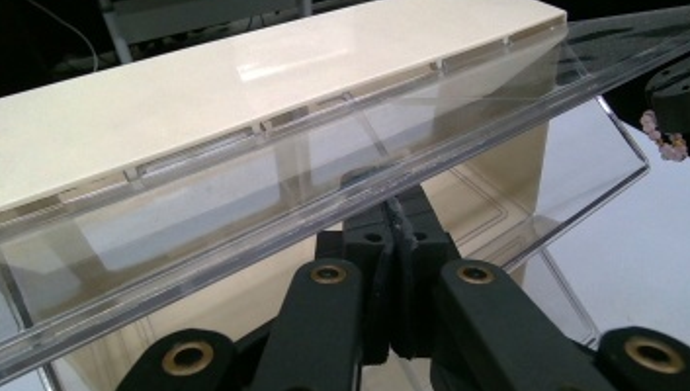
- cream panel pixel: <229, 79>
